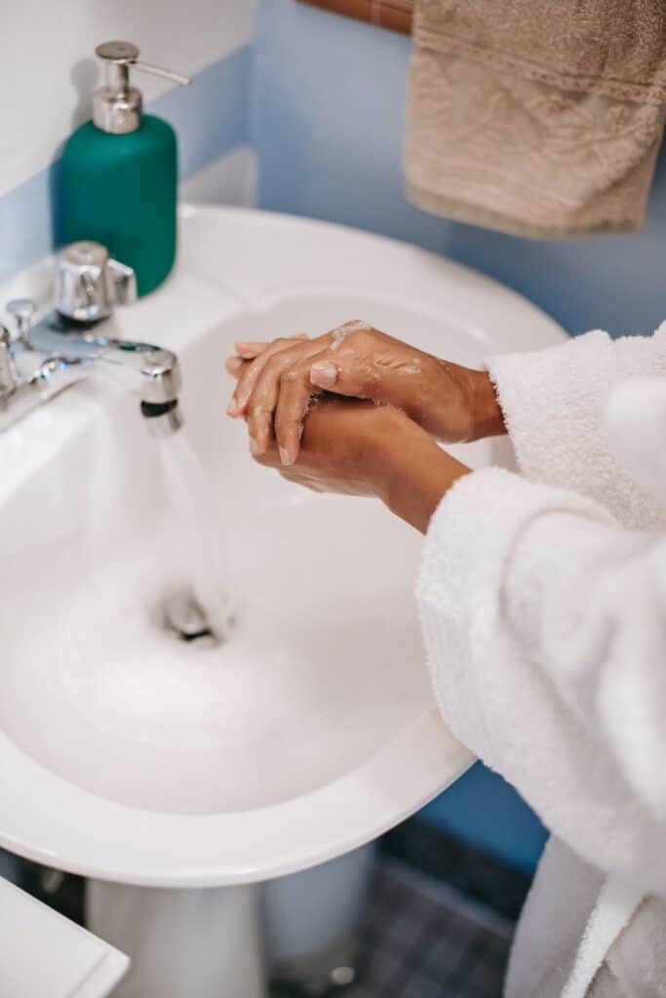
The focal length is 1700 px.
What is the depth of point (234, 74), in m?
1.45
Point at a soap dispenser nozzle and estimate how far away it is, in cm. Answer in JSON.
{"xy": [119, 89], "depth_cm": 124.2}
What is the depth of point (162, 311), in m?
1.34
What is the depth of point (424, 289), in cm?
139.5
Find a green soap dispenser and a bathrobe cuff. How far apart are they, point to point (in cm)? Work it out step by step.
Green soap dispenser: pixel (124, 173), depth ~ 125.6 cm
Bathrobe cuff: pixel (476, 586), depth ~ 97.5 cm
Offset across the image ~ 37.5 cm
Depth offset = 125.6 - 97.5 = 28.1 cm
Distance = sqrt(offset across the image**2 + depth offset**2) = sqrt(37.5**2 + 28.1**2) = 46.9 cm
